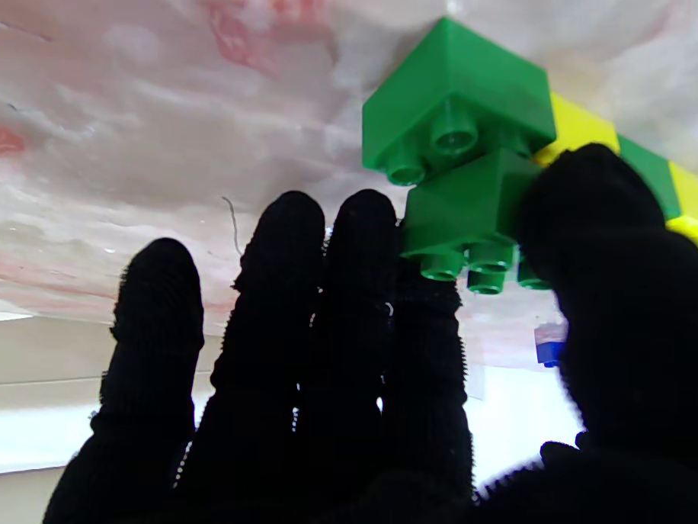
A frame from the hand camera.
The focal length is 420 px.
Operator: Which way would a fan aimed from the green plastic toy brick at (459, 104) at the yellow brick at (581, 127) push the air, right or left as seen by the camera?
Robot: right
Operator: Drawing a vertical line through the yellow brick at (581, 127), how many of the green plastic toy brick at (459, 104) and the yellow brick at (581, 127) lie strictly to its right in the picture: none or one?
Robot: none
